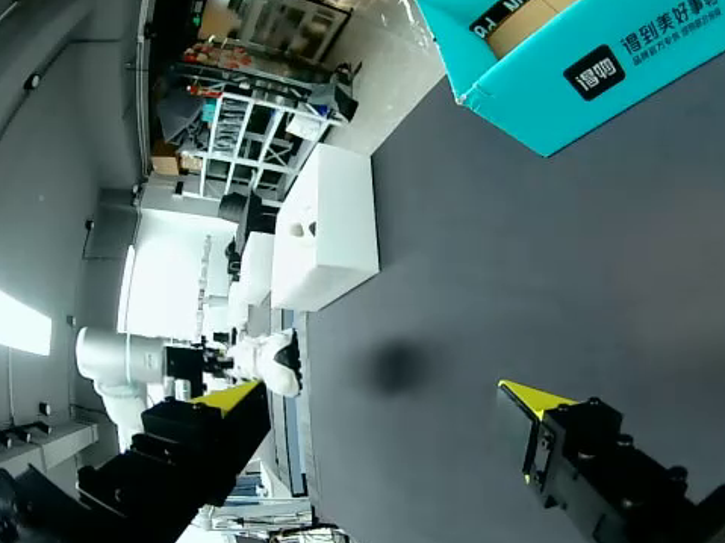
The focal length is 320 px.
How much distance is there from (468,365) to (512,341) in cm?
8.3

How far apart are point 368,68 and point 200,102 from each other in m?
1.842

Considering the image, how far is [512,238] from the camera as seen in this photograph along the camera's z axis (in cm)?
37.1

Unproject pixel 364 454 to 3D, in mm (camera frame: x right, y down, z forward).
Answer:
(-2, 411, 631)

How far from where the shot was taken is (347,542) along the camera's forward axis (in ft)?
4.939

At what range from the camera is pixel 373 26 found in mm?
2982

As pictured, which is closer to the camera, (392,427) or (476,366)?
(476,366)

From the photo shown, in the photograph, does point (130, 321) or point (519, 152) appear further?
point (130, 321)

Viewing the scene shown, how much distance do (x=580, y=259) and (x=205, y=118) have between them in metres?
3.825

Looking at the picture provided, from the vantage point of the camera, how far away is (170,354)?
529 mm

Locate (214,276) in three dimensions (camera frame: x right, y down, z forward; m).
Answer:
(-2.143, 0.066, 4.240)

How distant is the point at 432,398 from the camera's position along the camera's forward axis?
468 millimetres

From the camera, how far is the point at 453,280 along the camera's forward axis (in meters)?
0.462

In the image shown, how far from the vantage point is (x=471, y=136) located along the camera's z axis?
0.452 m

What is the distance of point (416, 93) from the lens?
203.9 cm

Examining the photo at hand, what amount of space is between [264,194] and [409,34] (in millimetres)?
3184

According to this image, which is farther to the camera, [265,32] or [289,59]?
[265,32]
